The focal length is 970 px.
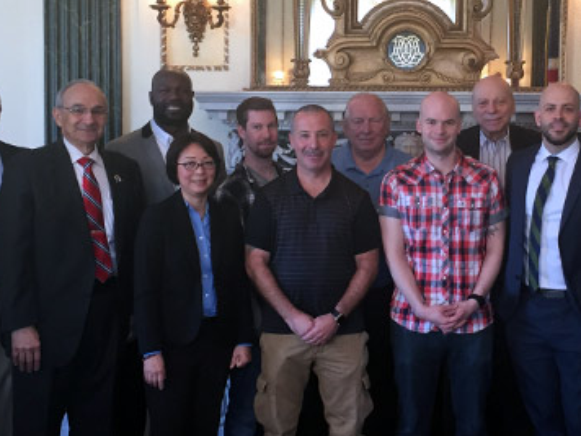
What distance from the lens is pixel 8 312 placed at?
3.56 meters

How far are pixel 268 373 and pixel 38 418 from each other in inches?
32.6

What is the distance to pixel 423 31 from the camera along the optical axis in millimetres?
5540

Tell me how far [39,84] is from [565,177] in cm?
338

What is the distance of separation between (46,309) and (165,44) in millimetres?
2499

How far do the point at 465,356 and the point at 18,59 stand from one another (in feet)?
11.2

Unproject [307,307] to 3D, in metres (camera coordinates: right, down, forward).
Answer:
(0.07, 0.33, 3.61)

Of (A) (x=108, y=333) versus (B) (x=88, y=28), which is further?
(B) (x=88, y=28)

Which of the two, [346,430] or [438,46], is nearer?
[346,430]

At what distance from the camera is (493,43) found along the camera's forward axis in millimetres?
5541

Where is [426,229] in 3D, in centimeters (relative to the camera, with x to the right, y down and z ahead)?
(50, 4, 352)

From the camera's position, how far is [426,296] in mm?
3547

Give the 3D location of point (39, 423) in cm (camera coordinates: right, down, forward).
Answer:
(-89, 73, 363)

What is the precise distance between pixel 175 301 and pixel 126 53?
2591 millimetres

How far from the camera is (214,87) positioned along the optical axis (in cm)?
572

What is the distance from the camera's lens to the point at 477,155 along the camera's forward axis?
4212 mm

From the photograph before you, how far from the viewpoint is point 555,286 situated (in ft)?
11.4

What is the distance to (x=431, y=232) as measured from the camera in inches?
139

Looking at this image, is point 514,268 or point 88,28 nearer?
point 514,268

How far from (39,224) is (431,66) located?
277 cm

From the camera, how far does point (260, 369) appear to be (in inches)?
156
